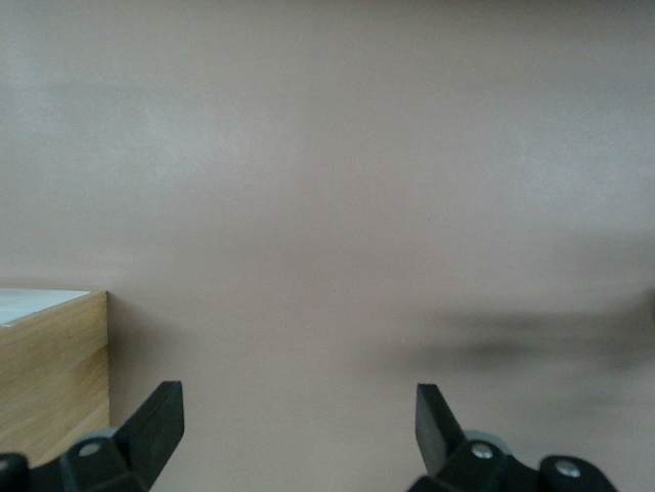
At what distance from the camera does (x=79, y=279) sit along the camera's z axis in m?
0.536

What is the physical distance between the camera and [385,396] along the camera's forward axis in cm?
55.3

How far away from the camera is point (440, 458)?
4.62 inches

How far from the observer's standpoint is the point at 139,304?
539 mm

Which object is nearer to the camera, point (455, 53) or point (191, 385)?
point (455, 53)

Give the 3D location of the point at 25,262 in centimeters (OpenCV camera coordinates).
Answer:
(-41.5, 2.1, 53.4)

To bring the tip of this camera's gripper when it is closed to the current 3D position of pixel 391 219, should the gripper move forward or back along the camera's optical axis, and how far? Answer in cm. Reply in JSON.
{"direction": "forward", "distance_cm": 36.3}

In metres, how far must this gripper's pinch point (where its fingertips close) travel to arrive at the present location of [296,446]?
0.458

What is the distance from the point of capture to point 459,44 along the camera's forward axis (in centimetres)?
50.3

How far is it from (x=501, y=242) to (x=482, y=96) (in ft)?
0.630

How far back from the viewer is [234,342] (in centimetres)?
54.5

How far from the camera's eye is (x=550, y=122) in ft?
1.684

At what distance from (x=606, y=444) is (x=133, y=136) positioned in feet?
2.559

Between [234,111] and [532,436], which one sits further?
[532,436]

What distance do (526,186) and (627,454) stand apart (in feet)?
1.358

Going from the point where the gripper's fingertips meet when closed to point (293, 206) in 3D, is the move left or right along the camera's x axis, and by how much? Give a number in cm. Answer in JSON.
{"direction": "left", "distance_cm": 3.8}

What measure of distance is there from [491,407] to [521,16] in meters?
0.522

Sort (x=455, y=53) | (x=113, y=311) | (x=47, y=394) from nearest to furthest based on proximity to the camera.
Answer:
(x=47, y=394)
(x=455, y=53)
(x=113, y=311)

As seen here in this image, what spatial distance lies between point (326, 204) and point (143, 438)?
0.426 metres

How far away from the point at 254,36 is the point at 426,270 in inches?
14.83

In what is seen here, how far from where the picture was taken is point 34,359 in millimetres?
407

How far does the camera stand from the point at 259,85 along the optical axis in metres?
0.509

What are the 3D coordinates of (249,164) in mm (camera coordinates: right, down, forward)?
(-106, -109, 519)

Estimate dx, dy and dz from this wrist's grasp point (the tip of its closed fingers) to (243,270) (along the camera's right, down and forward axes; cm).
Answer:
(-10.6, -3.0, 37.0)

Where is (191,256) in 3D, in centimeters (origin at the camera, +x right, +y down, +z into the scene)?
(-18.6, 1.2, 53.2)

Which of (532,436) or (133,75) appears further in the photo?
(532,436)

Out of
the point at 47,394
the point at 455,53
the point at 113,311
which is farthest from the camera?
the point at 113,311
